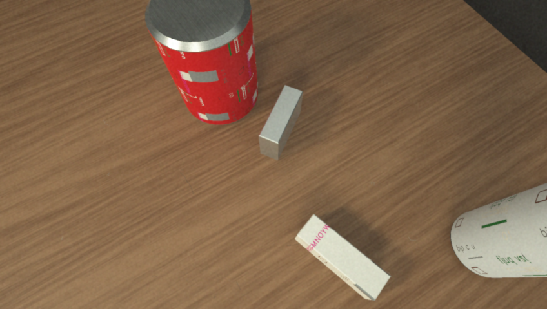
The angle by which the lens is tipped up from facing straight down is 23 deg.
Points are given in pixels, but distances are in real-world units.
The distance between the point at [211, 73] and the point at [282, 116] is 6.9 cm.
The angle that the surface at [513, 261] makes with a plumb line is 0 deg.
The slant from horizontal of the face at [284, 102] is 0 deg.
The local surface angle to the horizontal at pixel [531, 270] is 90 deg.
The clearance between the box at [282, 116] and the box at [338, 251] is 6.1 cm.
